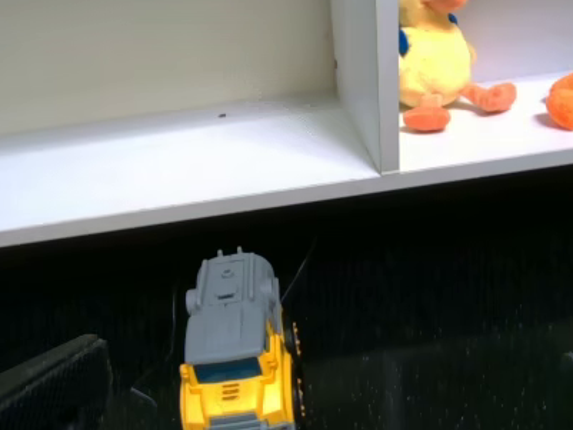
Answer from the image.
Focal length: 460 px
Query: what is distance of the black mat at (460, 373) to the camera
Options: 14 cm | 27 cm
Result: 27 cm
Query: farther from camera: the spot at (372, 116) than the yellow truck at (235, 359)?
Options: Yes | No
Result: Yes
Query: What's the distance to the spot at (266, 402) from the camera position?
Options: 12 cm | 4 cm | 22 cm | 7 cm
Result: 22 cm
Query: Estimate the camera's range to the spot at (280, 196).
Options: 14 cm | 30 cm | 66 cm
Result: 30 cm
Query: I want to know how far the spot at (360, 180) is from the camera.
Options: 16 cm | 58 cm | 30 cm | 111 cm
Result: 30 cm
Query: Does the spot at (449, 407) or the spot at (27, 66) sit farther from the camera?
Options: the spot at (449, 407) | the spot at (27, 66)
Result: the spot at (27, 66)
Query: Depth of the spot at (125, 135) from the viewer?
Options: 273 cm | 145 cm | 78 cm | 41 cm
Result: 41 cm
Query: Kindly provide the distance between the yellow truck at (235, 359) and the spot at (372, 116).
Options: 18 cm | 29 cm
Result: 18 cm
